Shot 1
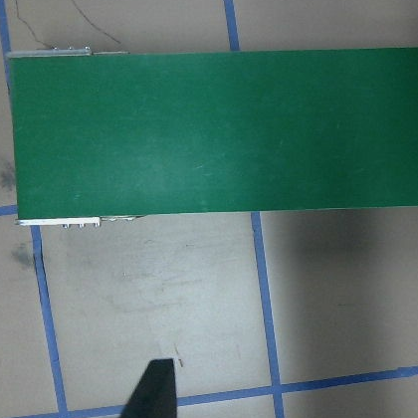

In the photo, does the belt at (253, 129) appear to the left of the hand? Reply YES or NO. YES
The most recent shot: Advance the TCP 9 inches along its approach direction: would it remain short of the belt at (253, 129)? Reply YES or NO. YES
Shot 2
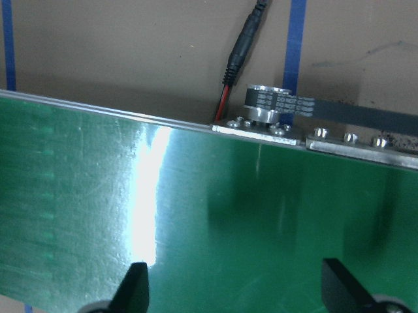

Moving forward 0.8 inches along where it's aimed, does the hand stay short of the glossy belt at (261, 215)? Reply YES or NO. NO
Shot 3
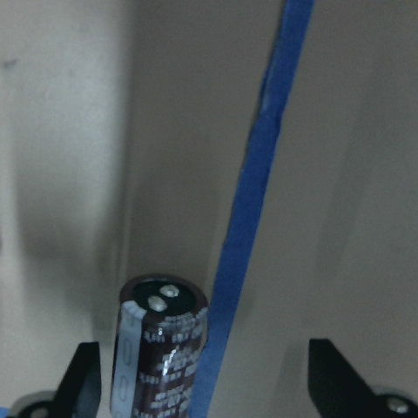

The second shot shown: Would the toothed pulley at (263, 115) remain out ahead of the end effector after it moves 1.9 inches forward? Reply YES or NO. NO
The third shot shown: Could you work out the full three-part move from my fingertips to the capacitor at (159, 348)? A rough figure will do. I'd say 1 inch left, 1 inch up and 1 inch back.
